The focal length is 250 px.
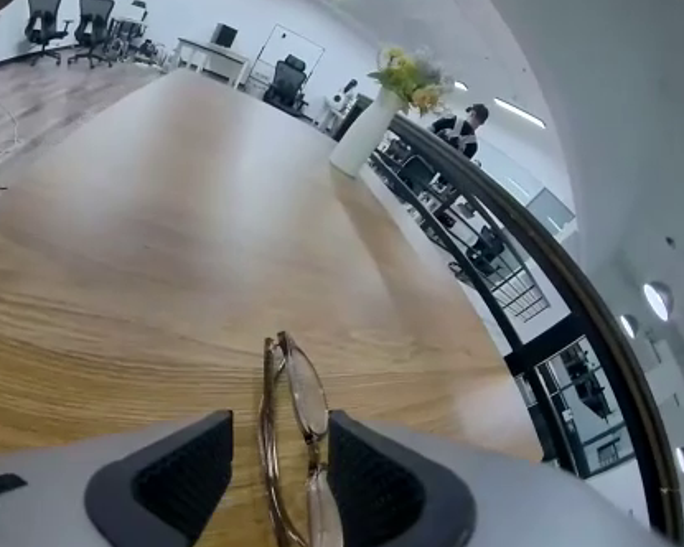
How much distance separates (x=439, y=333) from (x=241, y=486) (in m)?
0.337

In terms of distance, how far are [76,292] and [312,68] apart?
20.160 feet

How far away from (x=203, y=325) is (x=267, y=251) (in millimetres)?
110

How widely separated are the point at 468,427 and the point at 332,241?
29.1 centimetres

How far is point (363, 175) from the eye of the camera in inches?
31.83

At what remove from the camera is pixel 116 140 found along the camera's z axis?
193 millimetres

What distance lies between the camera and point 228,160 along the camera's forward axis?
1.035 ft

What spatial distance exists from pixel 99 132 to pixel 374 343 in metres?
0.398

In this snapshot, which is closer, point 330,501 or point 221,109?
point 330,501

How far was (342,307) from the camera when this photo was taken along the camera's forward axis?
250 mm

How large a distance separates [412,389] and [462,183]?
80.6 centimetres

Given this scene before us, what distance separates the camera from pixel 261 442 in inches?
4.60

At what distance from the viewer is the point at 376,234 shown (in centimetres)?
47.2

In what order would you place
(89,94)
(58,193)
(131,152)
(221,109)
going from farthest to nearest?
(89,94) > (221,109) > (131,152) > (58,193)

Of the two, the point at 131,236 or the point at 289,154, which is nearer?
the point at 131,236

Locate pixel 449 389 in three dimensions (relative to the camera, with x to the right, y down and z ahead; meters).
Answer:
(0.137, 0.139, 0.289)

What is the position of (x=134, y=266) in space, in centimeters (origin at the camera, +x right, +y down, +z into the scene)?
(-13.8, -0.7, 13.0)

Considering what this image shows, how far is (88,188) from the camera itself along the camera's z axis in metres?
0.135

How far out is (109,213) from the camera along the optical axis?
13.8 cm

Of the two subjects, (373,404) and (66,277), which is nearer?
(66,277)

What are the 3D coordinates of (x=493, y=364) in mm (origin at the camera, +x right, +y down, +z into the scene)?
(310, 174, 465)

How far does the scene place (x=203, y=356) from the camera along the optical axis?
127 mm

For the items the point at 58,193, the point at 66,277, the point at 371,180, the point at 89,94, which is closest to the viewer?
the point at 66,277
